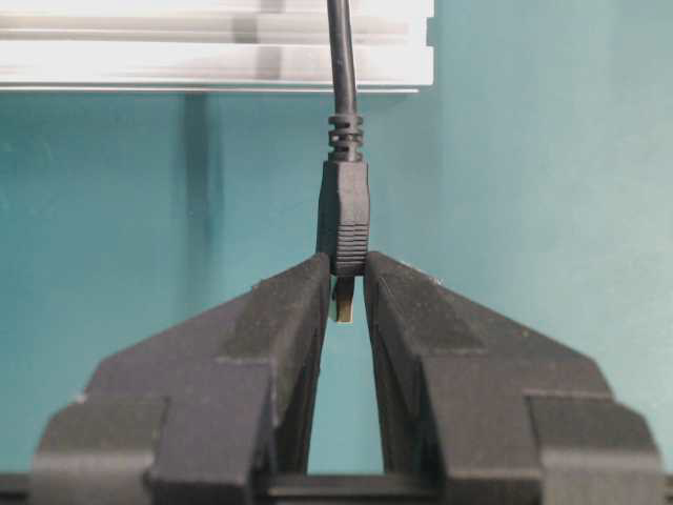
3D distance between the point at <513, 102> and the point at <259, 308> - 6 in
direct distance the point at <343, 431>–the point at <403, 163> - 4 in
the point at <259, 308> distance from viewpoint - 4 in
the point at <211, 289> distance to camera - 8 in
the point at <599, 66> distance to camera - 9 in
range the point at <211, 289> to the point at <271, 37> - 3 in
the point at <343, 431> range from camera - 9 in
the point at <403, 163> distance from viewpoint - 9 in
